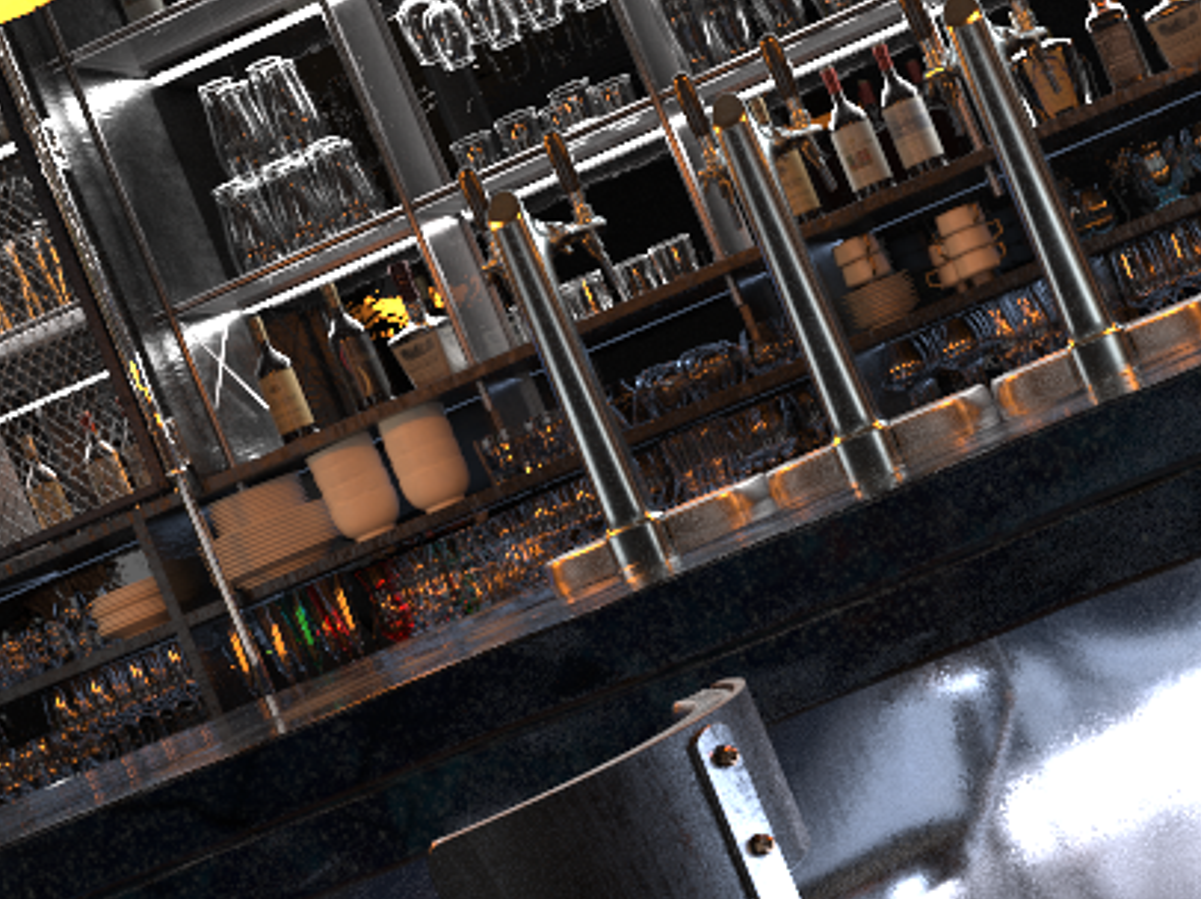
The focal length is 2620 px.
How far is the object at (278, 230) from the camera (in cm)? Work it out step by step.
Opposite edges: (263, 181), (263, 269)
Actual span ≈ 19.2 cm
Apparent span = 269 − 181 = 88 px
Depth = focal length × actual span / apparent span = 2620 × 19.2 / 88 = 571.6 cm
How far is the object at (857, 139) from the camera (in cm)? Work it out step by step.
Opposite edges: (825, 67), (876, 188)
Actual span ≈ 26.9 cm
Apparent span = √((876 − 825)² + (188 − 67)²) = 131 px
Depth = focal length × actual span / apparent span = 2620 × 26.9 / 131 = 538.0 cm
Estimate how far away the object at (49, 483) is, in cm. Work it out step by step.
Opposite edges: (24, 431), (61, 526)
Actual span ≈ 22.2 cm
Apparent span = √((61 − 24)² + (526 − 431)²) = 102 px
Depth = focal length × actual span / apparent span = 2620 × 22.2 / 102 = 570.2 cm
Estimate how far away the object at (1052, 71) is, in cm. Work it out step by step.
Opposite edges: (1020, 7), (1068, 115)
Actual span ≈ 23.7 cm
Apparent span = √((1068 − 1020)² + (115 − 7)²) = 118 px
Depth = focal length × actual span / apparent span = 2620 × 23.7 / 118 = 526.2 cm
